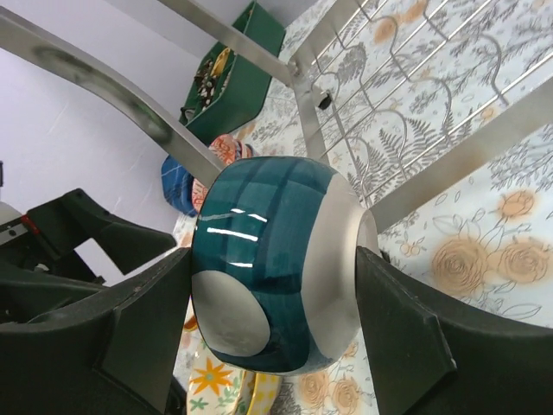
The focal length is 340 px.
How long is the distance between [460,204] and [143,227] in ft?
0.920

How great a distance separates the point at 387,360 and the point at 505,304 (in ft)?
0.499

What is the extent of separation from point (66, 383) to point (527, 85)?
316 millimetres

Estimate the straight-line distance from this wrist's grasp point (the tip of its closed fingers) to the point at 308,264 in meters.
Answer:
0.022

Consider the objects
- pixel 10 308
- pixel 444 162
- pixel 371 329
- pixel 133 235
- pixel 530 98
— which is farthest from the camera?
pixel 133 235

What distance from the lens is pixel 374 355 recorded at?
0.389 feet

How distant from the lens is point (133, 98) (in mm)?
214

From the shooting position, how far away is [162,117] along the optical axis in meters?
0.217

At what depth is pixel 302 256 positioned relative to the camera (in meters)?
0.132

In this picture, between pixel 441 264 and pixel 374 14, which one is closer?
pixel 441 264

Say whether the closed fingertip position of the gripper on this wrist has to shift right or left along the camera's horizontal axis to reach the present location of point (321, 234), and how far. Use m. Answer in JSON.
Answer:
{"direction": "right", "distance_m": 0.020}

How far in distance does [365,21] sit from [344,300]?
0.444m

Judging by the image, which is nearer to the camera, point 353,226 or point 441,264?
point 353,226

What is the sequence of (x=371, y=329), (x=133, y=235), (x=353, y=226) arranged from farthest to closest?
(x=133, y=235) > (x=353, y=226) > (x=371, y=329)

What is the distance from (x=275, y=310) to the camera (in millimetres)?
132

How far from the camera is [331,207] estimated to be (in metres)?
0.146

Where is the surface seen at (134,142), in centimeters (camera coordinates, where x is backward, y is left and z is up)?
(-84.1, 35.5, 17.2)

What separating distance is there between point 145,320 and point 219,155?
1.470 feet

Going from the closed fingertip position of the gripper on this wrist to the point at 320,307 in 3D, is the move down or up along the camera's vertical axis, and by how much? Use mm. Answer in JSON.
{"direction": "down", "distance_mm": 20}

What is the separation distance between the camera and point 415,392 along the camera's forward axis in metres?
0.084

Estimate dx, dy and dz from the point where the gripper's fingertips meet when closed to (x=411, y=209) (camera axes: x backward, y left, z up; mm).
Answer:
(-89, -96, 20)

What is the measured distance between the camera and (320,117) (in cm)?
46.9

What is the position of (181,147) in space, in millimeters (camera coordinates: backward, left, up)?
(-222, 62, 42)

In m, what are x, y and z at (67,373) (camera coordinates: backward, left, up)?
(-0.060, 0.037, -0.029)

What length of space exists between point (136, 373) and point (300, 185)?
0.092 m

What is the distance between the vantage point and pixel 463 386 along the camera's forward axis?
6.3 centimetres

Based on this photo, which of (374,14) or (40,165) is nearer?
(374,14)
